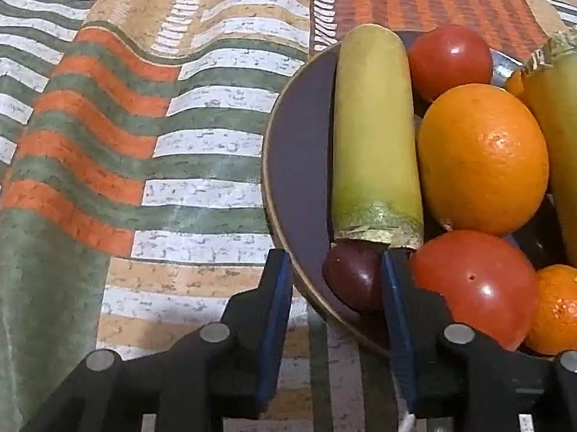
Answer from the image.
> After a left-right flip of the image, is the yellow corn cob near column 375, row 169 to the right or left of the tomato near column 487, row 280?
right
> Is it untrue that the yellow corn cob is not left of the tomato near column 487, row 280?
yes
